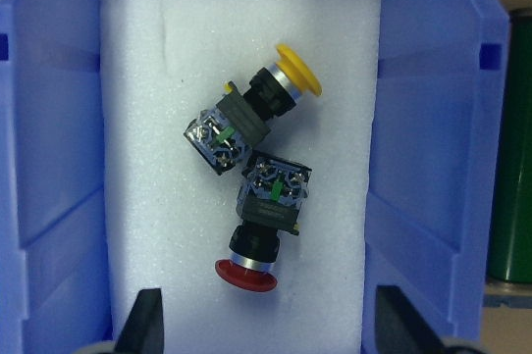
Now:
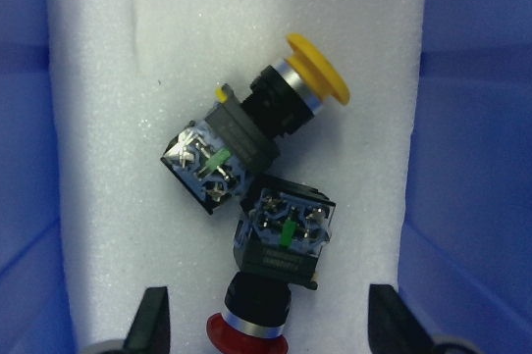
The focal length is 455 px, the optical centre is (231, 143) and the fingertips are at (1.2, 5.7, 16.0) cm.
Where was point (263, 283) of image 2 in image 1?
[259, 229]
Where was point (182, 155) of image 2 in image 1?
[198, 131]
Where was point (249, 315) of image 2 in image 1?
[248, 253]
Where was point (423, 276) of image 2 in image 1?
[385, 231]
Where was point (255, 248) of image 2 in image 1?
[252, 201]
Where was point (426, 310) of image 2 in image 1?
[388, 258]
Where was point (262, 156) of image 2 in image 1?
[257, 132]
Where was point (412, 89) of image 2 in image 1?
[372, 88]
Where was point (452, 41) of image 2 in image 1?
[396, 51]
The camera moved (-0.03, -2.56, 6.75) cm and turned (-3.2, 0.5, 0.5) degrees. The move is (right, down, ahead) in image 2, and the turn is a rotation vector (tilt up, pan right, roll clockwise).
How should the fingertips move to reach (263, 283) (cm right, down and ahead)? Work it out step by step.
In image 1: (259, 229)
Lens distortion: small
With the camera's turn undone = (259, 229) rotated by (3.2, -0.5, -0.5) degrees = (255, 203)
Parallax in y = 203 - 283 = -80 px
Pixels from centre = 203 - 143 = 60 px
Depth = (focal length · move down - pixels from centre · move ahead) / parallax = (455 · (-2.56) - 60 · 6.75) / (-80) = (-1164.8 - 405) / (-80) = -1569.8 / (-80) = 19.6 cm
Right of the camera = (x - centre x) · depth / focal length = (263 - 231) · 19.6 / 455 = 1.4 cm
Down from the camera = (y - centre y) · depth / focal length = (283 - 143) · 19.6 / 455 = 6.0 cm
From the fingertips = (right, down, depth) - fingertips = (1.4, 6.0, 19.6) - (1.2, 5.7, 16.0) = (0.2, 0.3, 3.6) cm
If I closed now, would that point be between the fingertips? no
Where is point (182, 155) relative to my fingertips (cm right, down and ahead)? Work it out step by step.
In image 1: (198, 131)
Lens distortion: small
With the camera's turn undone = (198, 131) rotated by (3.2, -0.5, -0.5) degrees = (194, 106)
Parallax in y = 106 - 155 = -49 px
Pixels from centre = 106 - 143 = -37 px
Depth = (focal length · move down - pixels from centre · move ahead) / parallax = (455 · (-2.56) - (-37) · 6.75) / (-49) = (-1164.8 - (-249.75)) / (-49) = -915.05 / (-49) = 18.7 cm
Right of the camera = (x - centre x) · depth / focal length = (182 - 231) · 18.7 / 455 = -2.0 cm
Down from the camera = (y - centre y) · depth / focal length = (155 - 143) · 18.7 / 455 = 0.5 cm
From the fingertips = (right, down, depth) - fingertips = (-2.0, 0.5, 18.7) - (1.2, 5.7, 16.0) = (-3.2, -5.2, 2.7) cm
If I closed now, would that point be between the fingertips? no
